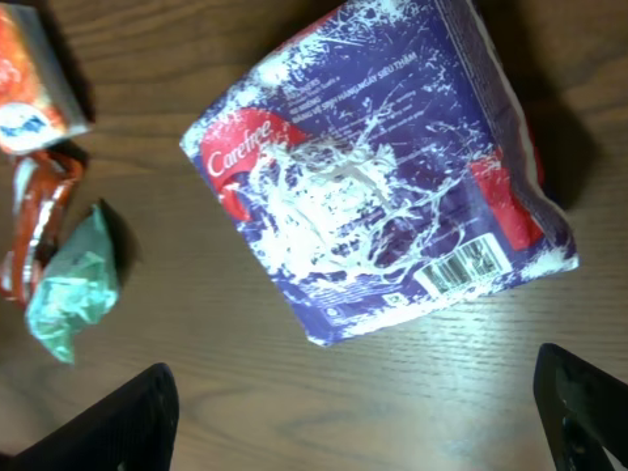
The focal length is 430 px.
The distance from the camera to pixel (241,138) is 6.7 inches.
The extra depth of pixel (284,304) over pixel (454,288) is 4.8 inches.
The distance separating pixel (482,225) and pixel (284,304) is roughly 6.5 inches.
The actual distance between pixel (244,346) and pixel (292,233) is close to 6.8 inches.
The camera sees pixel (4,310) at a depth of 17.3 inches.
